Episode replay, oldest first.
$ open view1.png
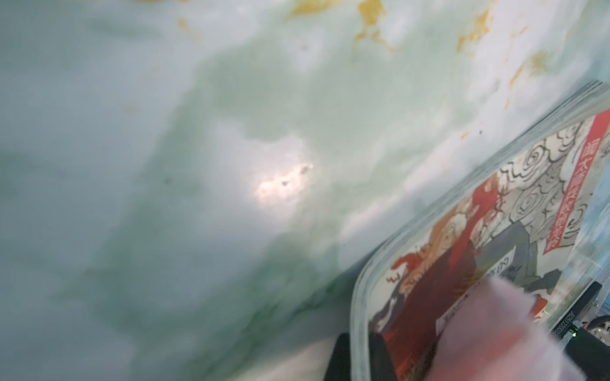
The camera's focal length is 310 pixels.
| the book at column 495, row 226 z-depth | 5 inches |
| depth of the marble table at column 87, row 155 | 2 inches |
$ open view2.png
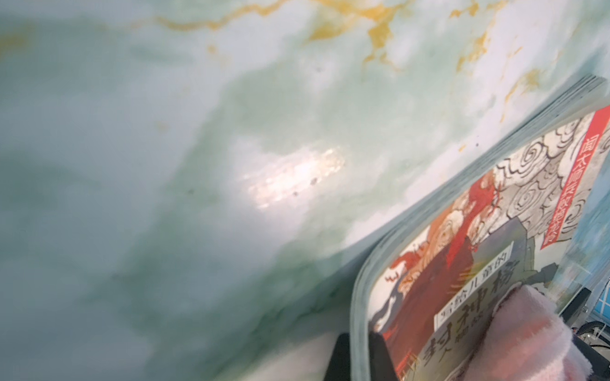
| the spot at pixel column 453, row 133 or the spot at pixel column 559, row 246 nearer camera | the spot at pixel column 453, row 133 |
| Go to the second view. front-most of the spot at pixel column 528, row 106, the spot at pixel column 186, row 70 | the spot at pixel column 186, row 70 |
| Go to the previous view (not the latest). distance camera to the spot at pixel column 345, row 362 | 3 inches |
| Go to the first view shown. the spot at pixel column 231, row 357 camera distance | 3 inches |
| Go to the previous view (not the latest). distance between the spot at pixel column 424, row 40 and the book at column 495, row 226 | 3 inches |
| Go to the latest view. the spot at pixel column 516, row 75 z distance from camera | 4 inches |
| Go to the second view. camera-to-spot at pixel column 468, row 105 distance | 3 inches |
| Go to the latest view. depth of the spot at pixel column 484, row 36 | 3 inches |
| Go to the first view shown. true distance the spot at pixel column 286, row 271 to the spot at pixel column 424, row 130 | 2 inches |
